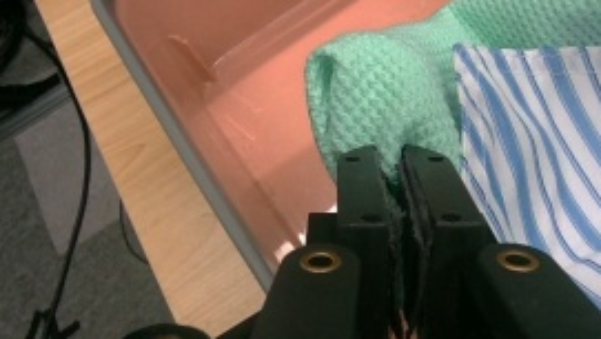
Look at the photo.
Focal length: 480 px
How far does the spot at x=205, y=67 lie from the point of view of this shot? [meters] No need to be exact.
0.27 m
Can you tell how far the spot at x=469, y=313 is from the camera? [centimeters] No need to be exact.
7 cm
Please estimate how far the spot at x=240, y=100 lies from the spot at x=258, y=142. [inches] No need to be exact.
1 in
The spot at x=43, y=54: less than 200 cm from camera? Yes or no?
yes
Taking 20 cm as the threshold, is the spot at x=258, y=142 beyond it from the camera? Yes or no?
yes
